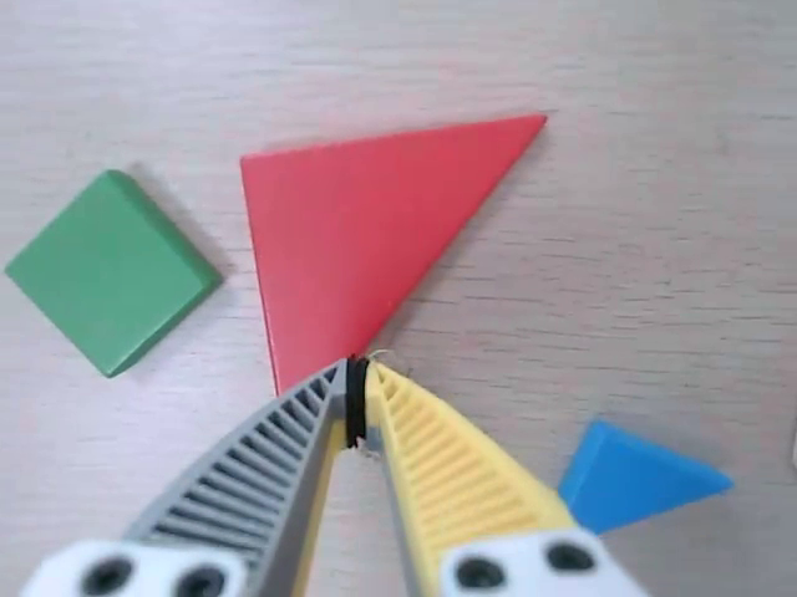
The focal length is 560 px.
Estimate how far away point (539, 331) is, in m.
0.14
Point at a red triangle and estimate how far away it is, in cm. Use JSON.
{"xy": [361, 230], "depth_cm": 13.2}
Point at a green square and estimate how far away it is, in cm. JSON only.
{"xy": [110, 271], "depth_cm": 13.3}
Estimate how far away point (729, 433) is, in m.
0.14
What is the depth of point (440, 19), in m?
0.13
